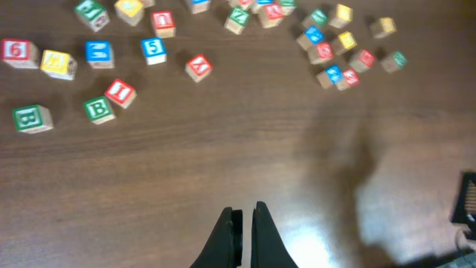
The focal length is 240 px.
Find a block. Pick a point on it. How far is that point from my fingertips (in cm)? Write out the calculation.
Where the fingertips would meet: at (235, 220), depth ≈ 9.5 cm
Block: at (32, 116), depth ≈ 32.3 cm
Forward = object depth - fingertip depth = 32.3 - 9.5 = 22.8 cm
Right of the fingertips ≈ -27.8 cm
Down from the fingertips ≈ -5.8 cm
Total distance = √(forward² + right² + down²) = √(22.8² + (-27.8)² + (-5.8)²) = 36.4 cm
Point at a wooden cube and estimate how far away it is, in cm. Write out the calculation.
Location: (198, 68)
Opposite edges: (190, 75), (207, 60)
Apparent span = √((207 - 190)² + (75 - 60)²) = 23 px
Physical span ≈ 3.7 cm
Depth = focal length · physical span / apparent span = 240 · 3.7 / 23 = 38.6 cm
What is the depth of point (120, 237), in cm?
36.4
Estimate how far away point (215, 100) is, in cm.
43.2
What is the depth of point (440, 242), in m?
0.547
